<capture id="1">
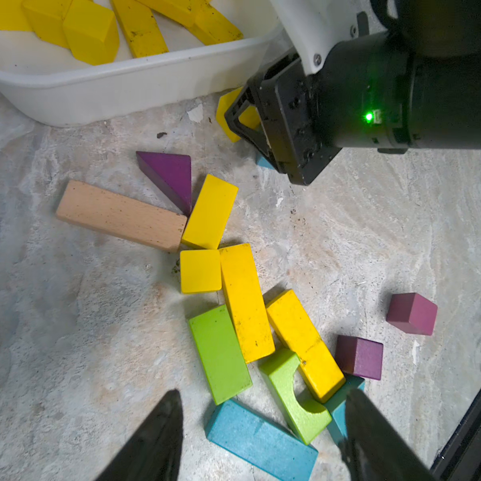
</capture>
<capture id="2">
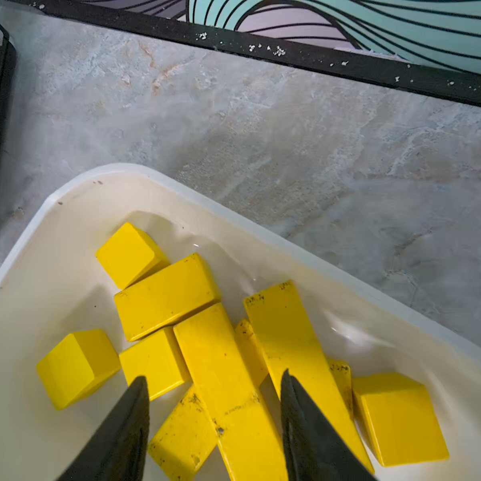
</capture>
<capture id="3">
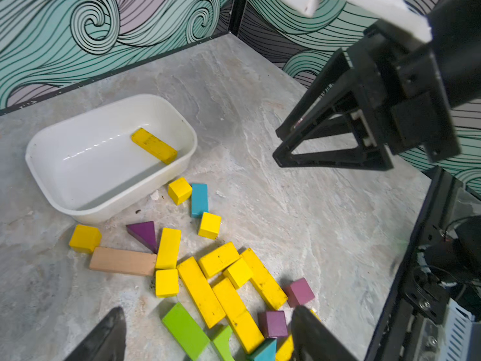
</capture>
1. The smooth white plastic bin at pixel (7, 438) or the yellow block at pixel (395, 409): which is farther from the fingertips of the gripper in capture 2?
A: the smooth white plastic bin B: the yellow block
A
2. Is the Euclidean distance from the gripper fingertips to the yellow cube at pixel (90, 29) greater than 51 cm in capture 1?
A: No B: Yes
A
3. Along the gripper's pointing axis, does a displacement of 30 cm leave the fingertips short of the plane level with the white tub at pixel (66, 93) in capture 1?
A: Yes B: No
B
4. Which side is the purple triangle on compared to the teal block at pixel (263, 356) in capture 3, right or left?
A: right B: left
B
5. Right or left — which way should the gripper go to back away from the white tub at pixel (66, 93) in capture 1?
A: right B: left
A
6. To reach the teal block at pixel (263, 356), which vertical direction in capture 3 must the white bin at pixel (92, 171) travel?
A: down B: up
A
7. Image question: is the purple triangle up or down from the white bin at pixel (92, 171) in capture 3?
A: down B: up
A
